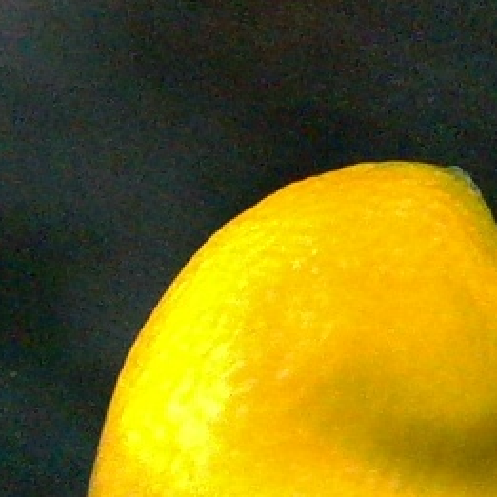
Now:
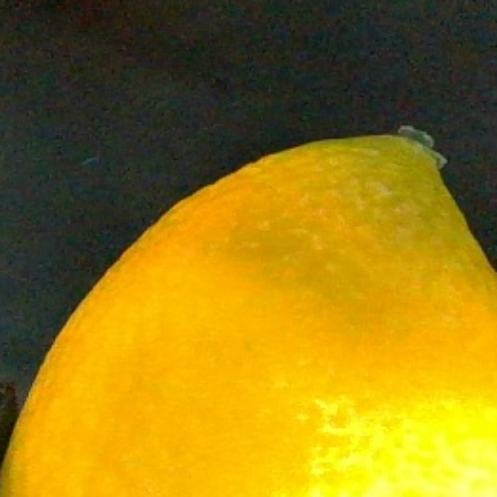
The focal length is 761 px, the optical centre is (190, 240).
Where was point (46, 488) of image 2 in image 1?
moved
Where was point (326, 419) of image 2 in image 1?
moved
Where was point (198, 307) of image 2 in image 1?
moved
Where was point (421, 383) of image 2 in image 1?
moved
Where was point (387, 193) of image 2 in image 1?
moved
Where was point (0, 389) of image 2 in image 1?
on the gripper
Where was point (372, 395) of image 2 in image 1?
moved
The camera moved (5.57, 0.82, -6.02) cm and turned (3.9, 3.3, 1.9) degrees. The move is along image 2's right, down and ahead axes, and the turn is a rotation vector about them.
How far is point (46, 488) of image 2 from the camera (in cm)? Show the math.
Same point in image 1: it moved, so can't triangulate
Estimated depth ~ 7.5 cm
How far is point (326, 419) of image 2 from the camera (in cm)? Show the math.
Same point in image 1: it moved, so can't triangulate
Estimated depth ~ 7.0 cm
